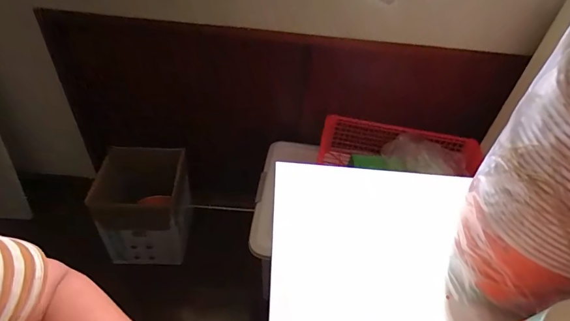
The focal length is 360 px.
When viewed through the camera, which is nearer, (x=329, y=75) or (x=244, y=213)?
(x=329, y=75)

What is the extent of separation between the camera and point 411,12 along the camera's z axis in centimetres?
111.0

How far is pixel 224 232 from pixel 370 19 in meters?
0.933

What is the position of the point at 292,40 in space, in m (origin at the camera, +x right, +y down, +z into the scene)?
(0.020, -0.322, 0.975)

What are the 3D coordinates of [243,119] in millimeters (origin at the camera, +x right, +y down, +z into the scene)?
(-146, -143, 1276)

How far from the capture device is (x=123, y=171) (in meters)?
1.162

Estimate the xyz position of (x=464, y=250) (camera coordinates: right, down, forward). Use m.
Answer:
(0.223, 0.111, 0.449)

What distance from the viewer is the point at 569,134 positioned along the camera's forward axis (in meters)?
0.318

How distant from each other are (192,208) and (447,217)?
99.7 cm

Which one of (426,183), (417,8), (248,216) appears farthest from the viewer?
(248,216)

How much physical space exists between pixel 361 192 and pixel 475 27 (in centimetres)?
89.8

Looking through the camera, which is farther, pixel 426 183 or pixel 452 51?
pixel 452 51

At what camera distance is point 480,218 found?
0.422 metres

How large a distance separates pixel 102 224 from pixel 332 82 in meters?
0.824

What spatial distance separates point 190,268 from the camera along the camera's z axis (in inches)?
55.55

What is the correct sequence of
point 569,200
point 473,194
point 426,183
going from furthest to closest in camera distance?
point 426,183 → point 473,194 → point 569,200

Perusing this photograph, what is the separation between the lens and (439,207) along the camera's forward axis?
674 mm

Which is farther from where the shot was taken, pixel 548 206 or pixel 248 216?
pixel 248 216

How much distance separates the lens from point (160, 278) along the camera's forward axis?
1.396 meters

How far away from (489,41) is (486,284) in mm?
1083

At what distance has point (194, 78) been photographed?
1070 mm

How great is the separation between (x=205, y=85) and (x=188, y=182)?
1.396ft

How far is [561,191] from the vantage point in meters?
0.335
